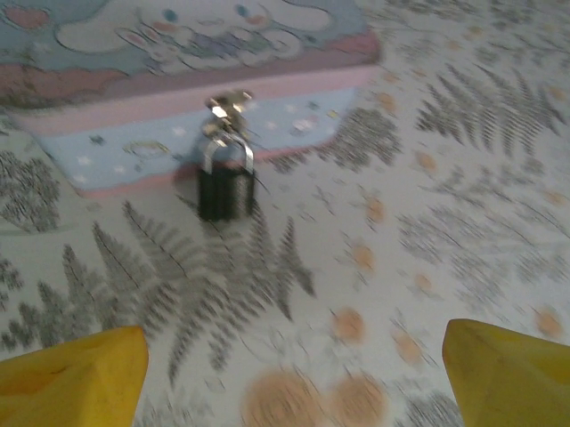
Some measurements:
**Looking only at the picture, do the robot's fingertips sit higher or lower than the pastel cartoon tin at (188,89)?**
The robot's fingertips are lower in the picture.

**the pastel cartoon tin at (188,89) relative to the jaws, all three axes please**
4.4cm to the left, 5.6cm up and 8.4cm forward, relative to the hand.

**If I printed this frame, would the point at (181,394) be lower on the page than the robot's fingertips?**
Yes.

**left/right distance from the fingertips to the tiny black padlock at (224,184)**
Something like 3.6cm to the left.

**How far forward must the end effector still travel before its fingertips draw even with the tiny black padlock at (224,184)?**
The tiny black padlock at (224,184): 10.7cm.

